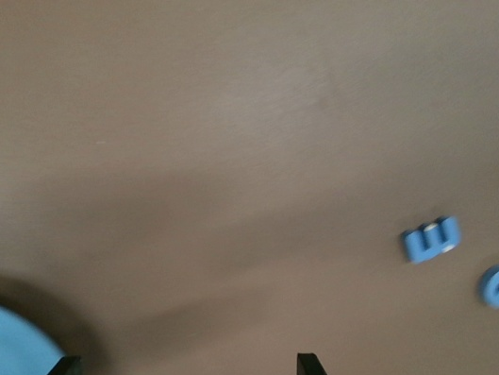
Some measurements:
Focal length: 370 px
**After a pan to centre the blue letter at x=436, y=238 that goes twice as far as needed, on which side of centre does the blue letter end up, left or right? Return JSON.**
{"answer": "left"}

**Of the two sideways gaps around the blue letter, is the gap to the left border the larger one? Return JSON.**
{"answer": "yes"}

